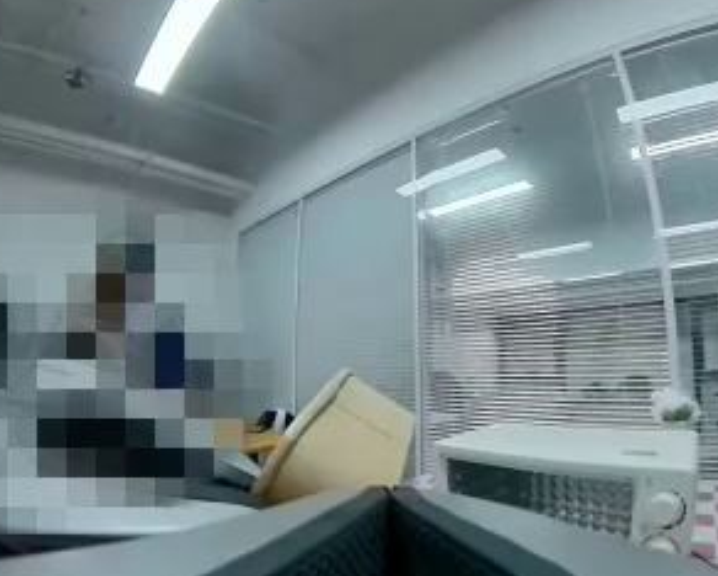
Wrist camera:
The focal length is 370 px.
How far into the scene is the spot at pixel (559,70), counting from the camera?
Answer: 1.38 m
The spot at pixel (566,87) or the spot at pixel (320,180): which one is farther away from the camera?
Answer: The spot at pixel (320,180)
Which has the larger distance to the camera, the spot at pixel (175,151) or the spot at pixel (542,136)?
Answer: The spot at pixel (175,151)
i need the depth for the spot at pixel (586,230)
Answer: 1.24 m
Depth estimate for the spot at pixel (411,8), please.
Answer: 2.17 m
